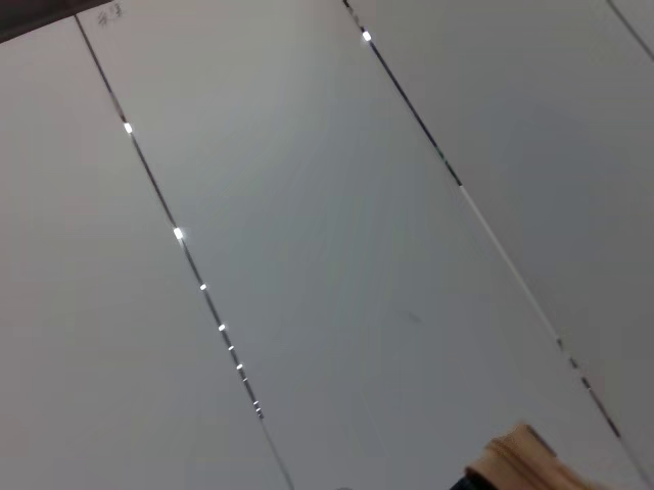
Question: What's the 3D distance pixel (315, 176) to pixel (198, 393), in centimetres? Answer in JSON.
Answer: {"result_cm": 33.5}

Question: Give an estimate of the distance between pixel (402, 312) and pixel (134, 87). [centimetres] Answer in JSON.
Answer: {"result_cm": 51.6}

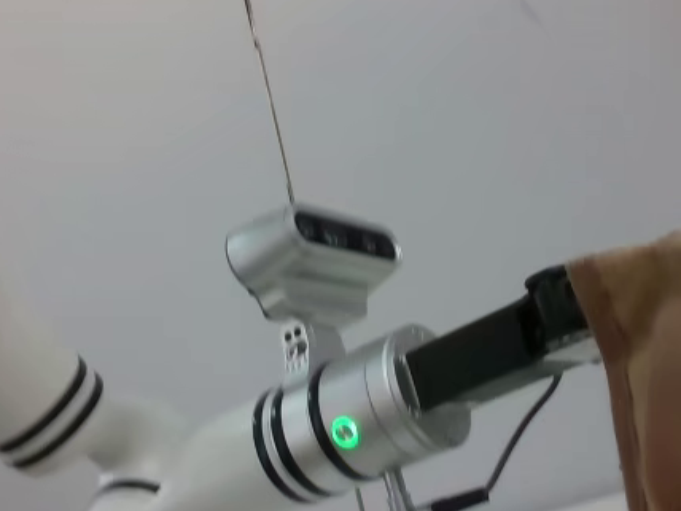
Question: What's the 3D distance pixel (425, 253) to pixel (414, 140), in centimetres? Answer in JSON.
Answer: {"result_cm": 9.6}

Question: Give an estimate of the distance between pixel (422, 42) and pixel (223, 206). [centimetres] Answer in JSON.
Answer: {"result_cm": 21.5}

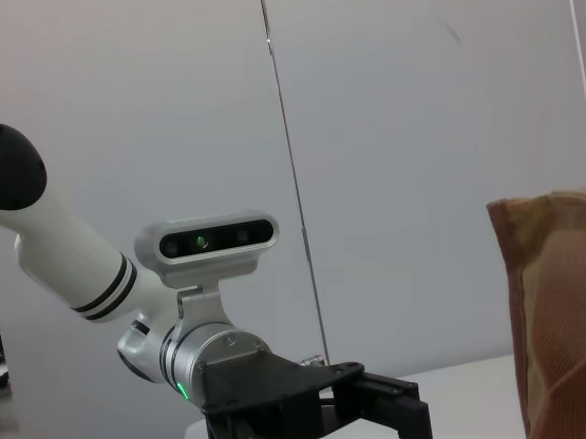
Question: What's the 3D distance pixel (252, 248) to pixel (509, 23), in centimetres? Answer in JSON.
Answer: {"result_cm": 54.2}

Question: Give an estimate of the distance between pixel (470, 263) and pixel (344, 57). [centimetres] Answer in JSON.
Answer: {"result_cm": 31.0}

